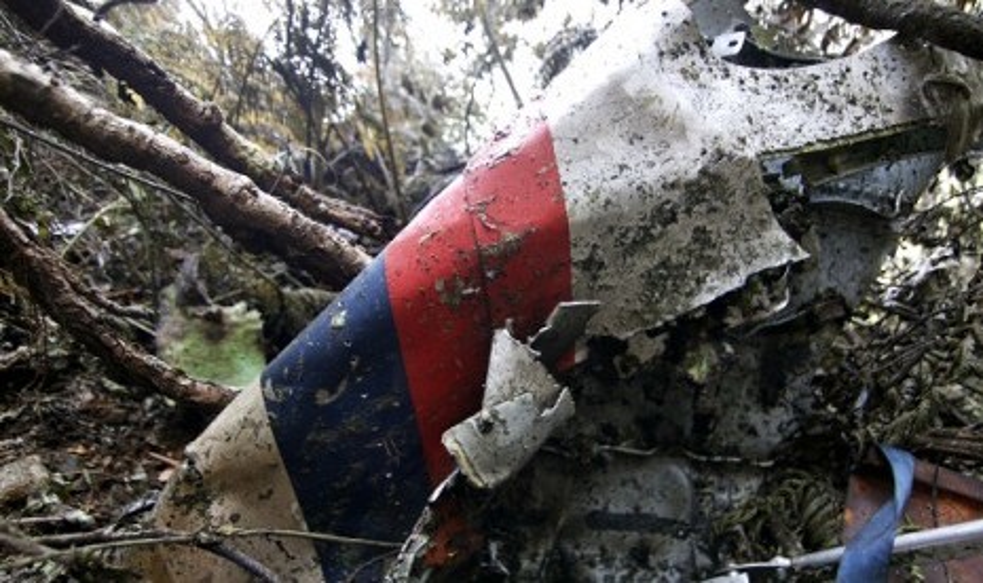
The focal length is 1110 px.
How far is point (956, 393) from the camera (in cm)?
195.9
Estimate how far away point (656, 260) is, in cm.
146.7
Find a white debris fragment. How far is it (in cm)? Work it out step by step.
Position in the image: (508, 415)
Opposite edges: (474, 484), (535, 353)
Size in the image = sqrt((535 - 474)^2 + (484 - 353)^2) = 145 px
Real size ≈ 18.0 cm
Depth = focal length * real size / size in the image = 1110 * 18.0 / 145 = 137.8 cm
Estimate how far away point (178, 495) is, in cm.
156.6
